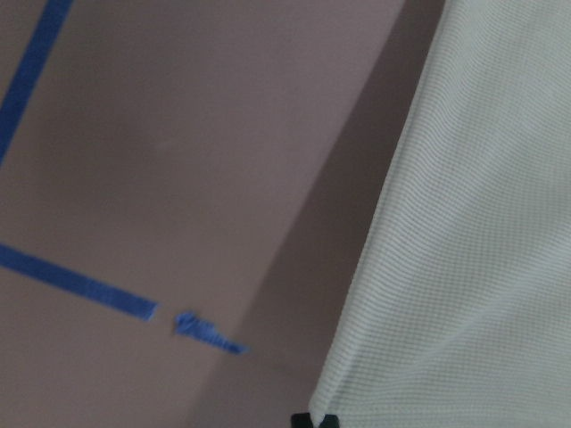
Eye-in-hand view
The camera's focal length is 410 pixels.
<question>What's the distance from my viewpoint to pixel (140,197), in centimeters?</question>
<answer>19.9 centimeters</answer>
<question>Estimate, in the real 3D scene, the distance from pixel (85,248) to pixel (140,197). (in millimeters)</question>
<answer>36 millimeters</answer>
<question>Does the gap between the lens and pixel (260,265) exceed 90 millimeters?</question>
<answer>yes</answer>
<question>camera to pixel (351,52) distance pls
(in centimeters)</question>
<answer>21.0 centimeters</answer>
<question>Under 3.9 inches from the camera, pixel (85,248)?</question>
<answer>no</answer>
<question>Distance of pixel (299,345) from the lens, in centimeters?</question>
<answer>21.9 centimeters</answer>
